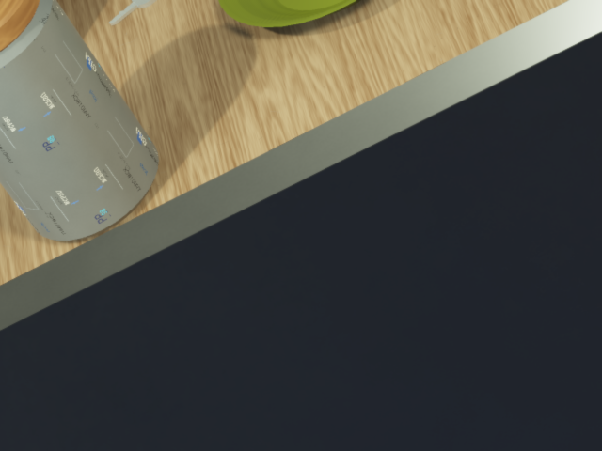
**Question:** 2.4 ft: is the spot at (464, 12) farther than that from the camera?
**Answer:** Yes.

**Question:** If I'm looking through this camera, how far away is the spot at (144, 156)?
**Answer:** 4.3 ft.

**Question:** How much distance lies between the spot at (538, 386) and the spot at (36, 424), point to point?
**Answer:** 0.5 ft.

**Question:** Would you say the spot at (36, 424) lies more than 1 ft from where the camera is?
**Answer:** Yes.

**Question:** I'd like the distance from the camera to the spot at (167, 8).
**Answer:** 4.7 ft.

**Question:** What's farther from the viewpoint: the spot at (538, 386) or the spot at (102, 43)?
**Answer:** The spot at (102, 43).

